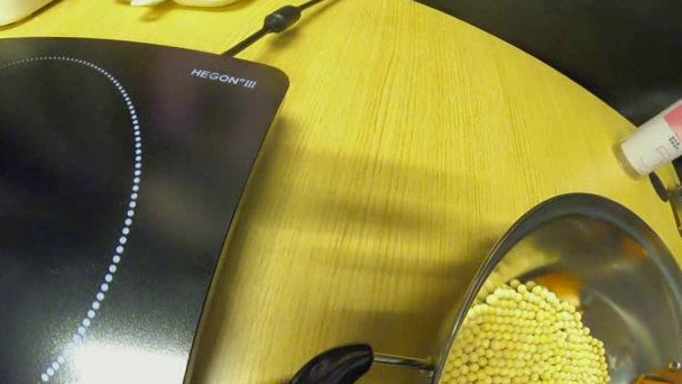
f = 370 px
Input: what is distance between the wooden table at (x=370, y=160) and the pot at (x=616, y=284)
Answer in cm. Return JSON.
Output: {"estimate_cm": 19.0}
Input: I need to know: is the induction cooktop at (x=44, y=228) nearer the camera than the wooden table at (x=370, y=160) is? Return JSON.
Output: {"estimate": true}
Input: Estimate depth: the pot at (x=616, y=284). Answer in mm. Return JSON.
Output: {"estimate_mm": 180}
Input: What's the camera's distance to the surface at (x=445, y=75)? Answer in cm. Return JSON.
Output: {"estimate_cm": 29.9}
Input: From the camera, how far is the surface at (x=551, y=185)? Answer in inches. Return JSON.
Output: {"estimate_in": 10.7}
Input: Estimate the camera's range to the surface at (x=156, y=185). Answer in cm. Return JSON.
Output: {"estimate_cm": 12.3}
